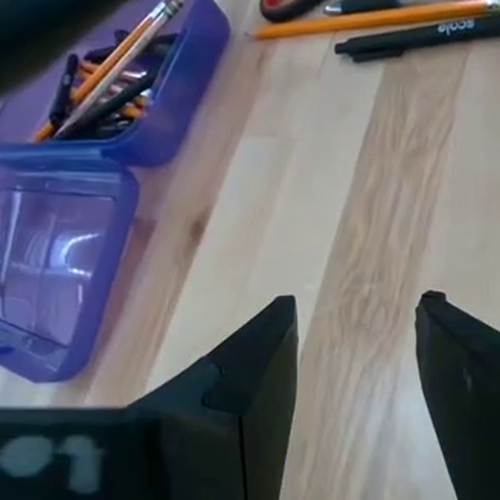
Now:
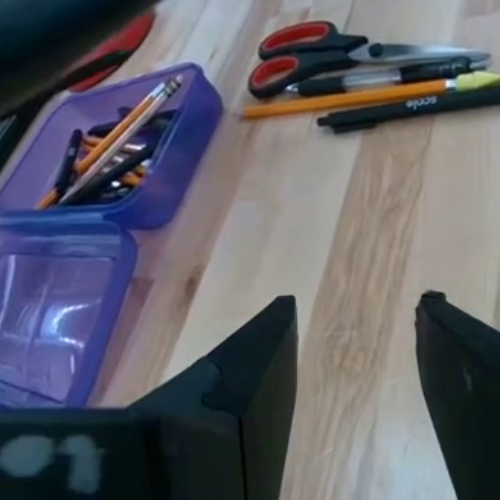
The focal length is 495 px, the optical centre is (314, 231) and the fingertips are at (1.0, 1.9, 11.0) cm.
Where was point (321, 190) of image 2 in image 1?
[338, 126]
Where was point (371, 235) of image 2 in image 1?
[393, 181]
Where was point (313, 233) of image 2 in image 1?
[329, 176]
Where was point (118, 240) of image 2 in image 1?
[117, 178]
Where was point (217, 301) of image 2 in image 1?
[224, 248]
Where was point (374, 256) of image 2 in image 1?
[396, 204]
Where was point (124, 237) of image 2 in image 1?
[124, 175]
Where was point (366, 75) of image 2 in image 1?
out of view
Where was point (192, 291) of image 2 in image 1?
[198, 236]
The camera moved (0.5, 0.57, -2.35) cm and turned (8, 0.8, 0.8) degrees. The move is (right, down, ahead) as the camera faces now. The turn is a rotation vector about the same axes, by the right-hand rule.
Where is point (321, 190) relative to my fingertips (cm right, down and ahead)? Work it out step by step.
Match in image 1: (338, 126)
Lens distortion: small
With the camera's turn undone = (338, 126) rotated by (-8, -0.8, -0.8) degrees = (330, 196)
Disparity in x = 330 - 321 = 9 px, too small to triangulate
Estimated depth ≈ 30.1 cm
Right of the camera = (x - centre x) × depth / focal length = (321 - 314) × 30.1 / 495 = 0.4 cm
Down from the camera = (y - centre y) × depth / focal length = (190 - 231) × 30.1 / 495 = -2.5 cm
From the fingertips = (right, down, depth) - fingertips = (0.4, -2.5, 30.1) - (1.0, 1.9, 11.0) = (-0.6, -4.4, 19.1) cm
Between the fingers? no
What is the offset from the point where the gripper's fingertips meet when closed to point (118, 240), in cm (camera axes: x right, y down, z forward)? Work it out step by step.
Match in image 1: (117, 178)
Lens distortion: small
With the camera's turn undone = (117, 178) rotated by (-8, -0.8, -0.8) degrees = (110, 250)
Disparity in y = 250 - 240 = 10 px
Pixels from centre = 250 - 231 = 19 px
Depth = (focal length × move down - pixels from centre × move ahead) / disparity = (495 × 0.57 - 19 × (-2.35)) / 10 = (282.15 - (-44.65)) / 10 = 326.8 / 10 = 32.7 cm
Right of the camera = (x - centre x) × depth / focal length = (118 - 314) × 32.7 / 495 = -12.9 cm
Down from the camera = (y - centre y) × depth / focal length = (240 - 231) × 32.7 / 495 = 0.6 cm
From the fingertips = (right, down, depth) - fingertips = (-12.9, 0.6, 32.7) - (1.0, 1.9, 11.0) = (-13.9, -1.3, 21.7) cm
Between the fingers? no
